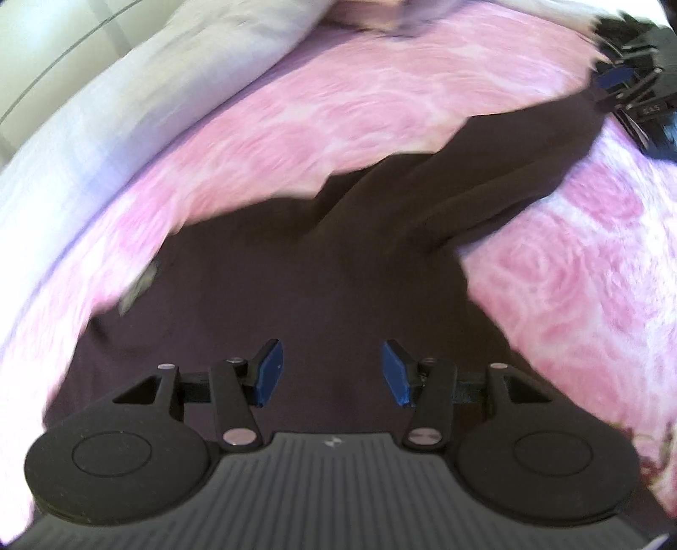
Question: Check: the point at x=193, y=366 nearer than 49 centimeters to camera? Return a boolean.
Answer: true

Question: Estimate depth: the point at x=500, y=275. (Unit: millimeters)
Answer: 222 millimeters

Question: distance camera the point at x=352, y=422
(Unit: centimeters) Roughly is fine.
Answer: 19 centimeters

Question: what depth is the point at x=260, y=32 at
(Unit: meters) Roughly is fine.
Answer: 0.39 meters

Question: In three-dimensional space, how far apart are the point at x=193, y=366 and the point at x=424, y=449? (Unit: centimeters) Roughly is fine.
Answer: 23 centimeters

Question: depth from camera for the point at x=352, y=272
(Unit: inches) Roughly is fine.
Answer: 10 inches

